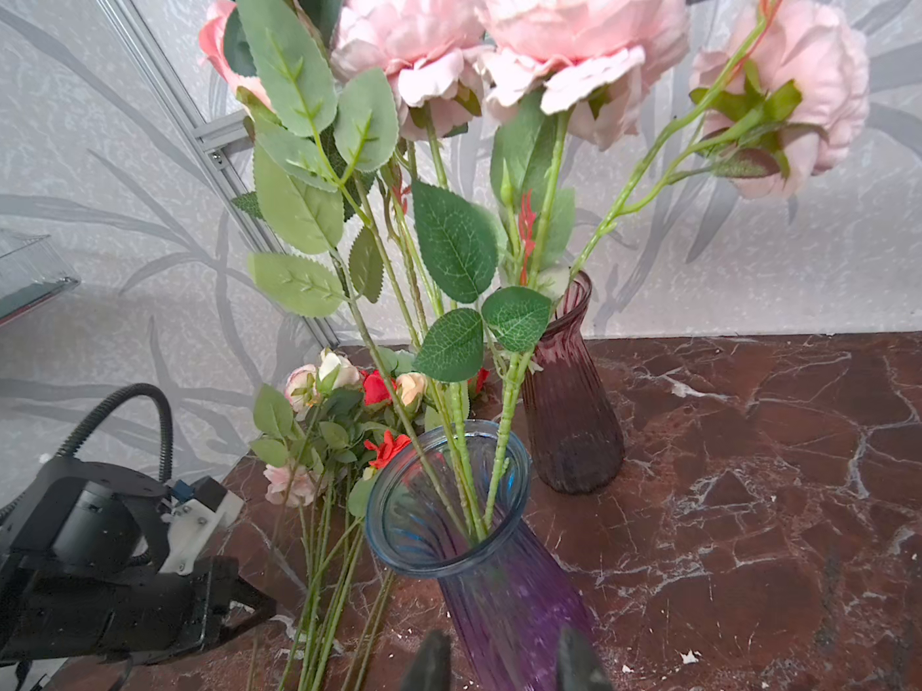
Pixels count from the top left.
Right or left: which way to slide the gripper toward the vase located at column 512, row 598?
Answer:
Right.
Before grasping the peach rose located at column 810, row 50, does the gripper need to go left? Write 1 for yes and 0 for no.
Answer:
0
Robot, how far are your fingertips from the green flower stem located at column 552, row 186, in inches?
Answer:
7 inches.
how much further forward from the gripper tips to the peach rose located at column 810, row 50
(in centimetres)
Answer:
16 centimetres.
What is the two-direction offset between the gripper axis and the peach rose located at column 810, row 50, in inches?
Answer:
5 inches right / 5 inches up.
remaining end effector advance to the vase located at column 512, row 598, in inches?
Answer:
5 inches.
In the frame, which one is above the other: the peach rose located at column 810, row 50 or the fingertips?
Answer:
The peach rose located at column 810, row 50.
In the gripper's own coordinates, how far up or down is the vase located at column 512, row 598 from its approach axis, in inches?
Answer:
6 inches down.
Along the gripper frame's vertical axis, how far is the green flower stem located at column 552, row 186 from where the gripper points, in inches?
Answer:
3 inches up.
